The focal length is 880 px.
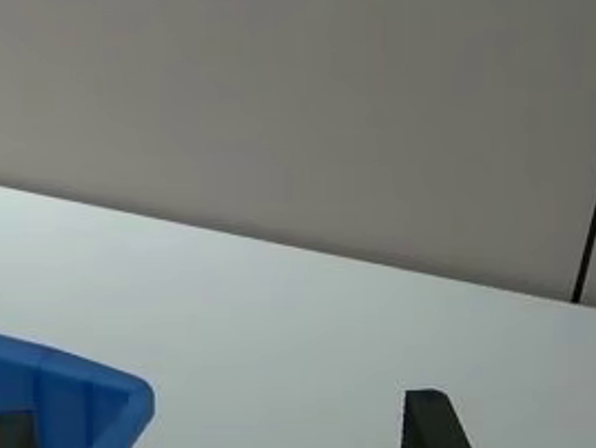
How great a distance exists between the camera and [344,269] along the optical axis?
1.797 feet

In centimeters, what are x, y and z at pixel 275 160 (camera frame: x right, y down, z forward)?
(-1.5, -4.0, 55.5)

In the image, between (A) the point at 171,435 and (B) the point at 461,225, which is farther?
(B) the point at 461,225

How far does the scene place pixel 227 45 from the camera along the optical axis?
52.7 centimetres

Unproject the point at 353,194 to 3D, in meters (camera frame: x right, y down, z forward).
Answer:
(0.033, -0.019, 0.552)

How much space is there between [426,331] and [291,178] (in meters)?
0.13

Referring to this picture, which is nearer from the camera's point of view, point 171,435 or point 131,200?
point 171,435

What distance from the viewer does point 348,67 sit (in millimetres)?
515

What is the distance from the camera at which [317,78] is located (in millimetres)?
522

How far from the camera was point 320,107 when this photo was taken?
530 millimetres

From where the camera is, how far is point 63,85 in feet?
1.87

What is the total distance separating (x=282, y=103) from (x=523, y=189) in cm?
15.0

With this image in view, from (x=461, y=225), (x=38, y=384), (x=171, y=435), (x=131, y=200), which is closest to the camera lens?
(x=38, y=384)

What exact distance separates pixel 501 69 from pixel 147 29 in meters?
0.21

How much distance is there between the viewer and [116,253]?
547mm

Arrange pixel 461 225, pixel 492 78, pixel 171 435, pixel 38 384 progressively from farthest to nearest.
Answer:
pixel 461 225 → pixel 492 78 → pixel 171 435 → pixel 38 384

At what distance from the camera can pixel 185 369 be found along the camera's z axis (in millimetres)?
456

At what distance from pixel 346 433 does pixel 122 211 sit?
0.24 metres

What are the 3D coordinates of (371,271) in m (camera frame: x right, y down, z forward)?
(0.044, 0.029, 0.547)

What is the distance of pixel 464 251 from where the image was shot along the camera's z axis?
1.802 feet

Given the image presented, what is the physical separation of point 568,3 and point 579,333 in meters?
0.18

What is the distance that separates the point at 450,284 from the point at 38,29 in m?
0.31

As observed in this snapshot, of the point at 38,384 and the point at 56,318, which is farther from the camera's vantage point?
the point at 56,318
